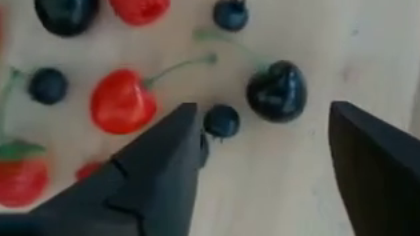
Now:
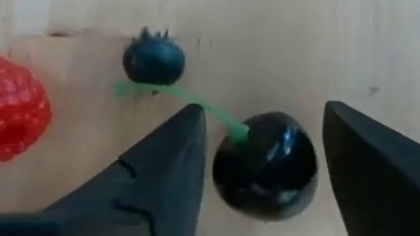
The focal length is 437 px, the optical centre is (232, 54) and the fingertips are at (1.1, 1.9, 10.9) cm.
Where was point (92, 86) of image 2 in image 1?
out of view
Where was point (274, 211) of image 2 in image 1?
[276, 116]
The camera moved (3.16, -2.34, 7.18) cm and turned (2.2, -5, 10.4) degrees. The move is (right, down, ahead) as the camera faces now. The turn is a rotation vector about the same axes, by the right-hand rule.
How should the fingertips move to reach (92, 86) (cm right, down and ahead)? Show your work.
Same point in image 1: out of view, so can't triangulate
Estimated depth ~ 11.4 cm
Right of the camera = (x - centre x) * depth / focal length = (92 - 232) * 11.4 / 437 = -3.7 cm
Down from the camera = (y - centre y) * depth / focal length = (86 - 54) * 11.4 / 437 = 0.8 cm
From the fingertips = (right, down, depth) - fingertips = (-3.7, 0.8, 11.4) - (1.1, 1.9, 10.9) = (-4.8, -1.1, 0.5) cm
Would the fingertips close on that exact spot? maybe
